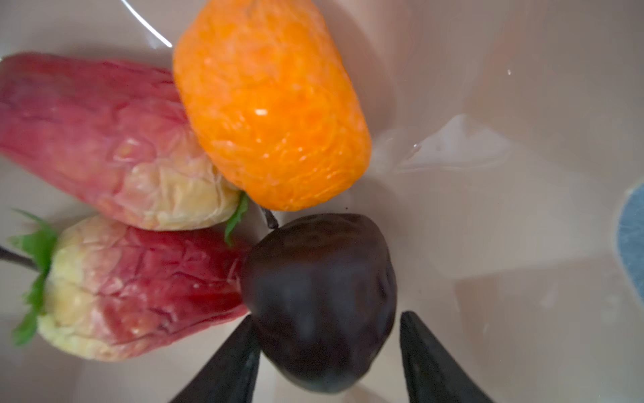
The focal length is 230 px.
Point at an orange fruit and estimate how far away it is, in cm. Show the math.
Location: (276, 116)
Endpoints: (195, 131), (344, 68)
Apparent span = √((344 - 195)² + (131 - 68)²) = 162 px
True span ≈ 4.9 cm
Depth = focal length × true span / apparent span = 230 × 4.9 / 162 = 7.0 cm
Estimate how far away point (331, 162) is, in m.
0.073
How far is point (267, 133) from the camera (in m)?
0.065
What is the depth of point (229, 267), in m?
0.108
